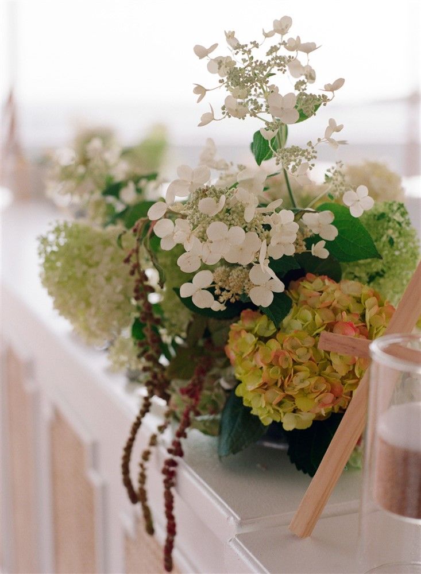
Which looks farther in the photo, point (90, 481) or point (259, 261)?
point (90, 481)

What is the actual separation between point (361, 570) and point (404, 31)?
2.62ft

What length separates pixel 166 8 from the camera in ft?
6.84

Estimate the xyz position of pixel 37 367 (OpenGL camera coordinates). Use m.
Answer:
(-0.39, -0.18, -1.50)

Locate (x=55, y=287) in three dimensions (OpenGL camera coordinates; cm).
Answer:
(-18, 0, -78)

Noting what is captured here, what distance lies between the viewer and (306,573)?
0.52 m

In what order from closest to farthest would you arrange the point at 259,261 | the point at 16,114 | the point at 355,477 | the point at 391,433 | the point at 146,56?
the point at 391,433 < the point at 259,261 < the point at 355,477 < the point at 146,56 < the point at 16,114

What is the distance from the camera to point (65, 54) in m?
2.51

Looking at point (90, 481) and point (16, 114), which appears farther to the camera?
point (16, 114)

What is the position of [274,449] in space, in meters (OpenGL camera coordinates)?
(0.07, -0.18, -0.73)

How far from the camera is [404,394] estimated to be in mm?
431

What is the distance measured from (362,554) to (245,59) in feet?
1.30

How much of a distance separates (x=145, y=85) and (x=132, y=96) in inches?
15.0

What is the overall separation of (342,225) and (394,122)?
679mm

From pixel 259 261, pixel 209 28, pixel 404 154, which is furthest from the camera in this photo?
pixel 209 28

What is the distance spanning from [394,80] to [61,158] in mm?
584

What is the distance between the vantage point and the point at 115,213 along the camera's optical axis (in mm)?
1040

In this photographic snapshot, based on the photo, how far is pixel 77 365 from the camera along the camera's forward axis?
1163 millimetres

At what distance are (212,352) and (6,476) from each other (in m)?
1.31

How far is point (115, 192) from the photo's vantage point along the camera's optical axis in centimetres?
107

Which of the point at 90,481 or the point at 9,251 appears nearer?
the point at 90,481

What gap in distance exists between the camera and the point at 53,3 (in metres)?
2.42

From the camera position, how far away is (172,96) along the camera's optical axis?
257cm
